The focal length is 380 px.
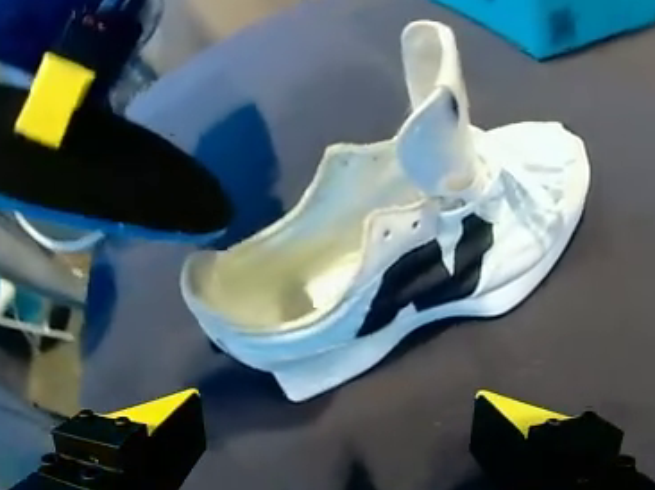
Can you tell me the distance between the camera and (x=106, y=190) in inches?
4.61

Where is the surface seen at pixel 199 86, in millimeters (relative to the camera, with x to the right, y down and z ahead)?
(-243, -302, 644)

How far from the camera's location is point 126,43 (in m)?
0.18

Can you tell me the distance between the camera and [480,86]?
0.36 m

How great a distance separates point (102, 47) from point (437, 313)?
26.4 centimetres

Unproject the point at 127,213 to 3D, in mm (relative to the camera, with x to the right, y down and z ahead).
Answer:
(-69, -11, 117)

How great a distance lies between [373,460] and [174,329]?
0.732 ft

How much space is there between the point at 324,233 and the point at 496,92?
0.26 meters

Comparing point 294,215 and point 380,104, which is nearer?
point 294,215

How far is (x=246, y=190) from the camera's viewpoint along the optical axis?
1.331 ft

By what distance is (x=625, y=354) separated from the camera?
0.595 ft

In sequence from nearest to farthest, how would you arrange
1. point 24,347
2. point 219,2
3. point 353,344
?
1. point 353,344
2. point 219,2
3. point 24,347

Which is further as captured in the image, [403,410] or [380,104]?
[380,104]

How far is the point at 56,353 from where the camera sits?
165.2 cm

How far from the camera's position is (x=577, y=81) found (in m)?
0.31

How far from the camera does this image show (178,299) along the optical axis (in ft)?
1.17

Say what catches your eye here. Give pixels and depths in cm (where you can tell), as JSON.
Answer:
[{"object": "shoe", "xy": [407, 253], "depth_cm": 18.5}, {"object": "insole", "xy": [11, 158]}]

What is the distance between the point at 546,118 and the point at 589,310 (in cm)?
19.3
